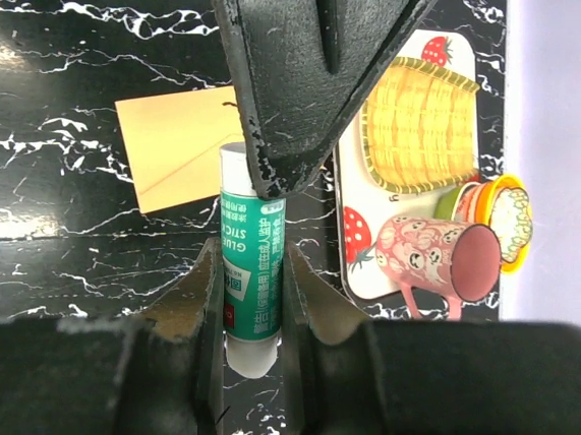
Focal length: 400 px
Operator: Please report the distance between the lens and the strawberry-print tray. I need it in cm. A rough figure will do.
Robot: ~51cm
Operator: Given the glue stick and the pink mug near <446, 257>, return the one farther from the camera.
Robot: the pink mug
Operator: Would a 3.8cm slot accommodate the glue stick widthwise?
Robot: yes
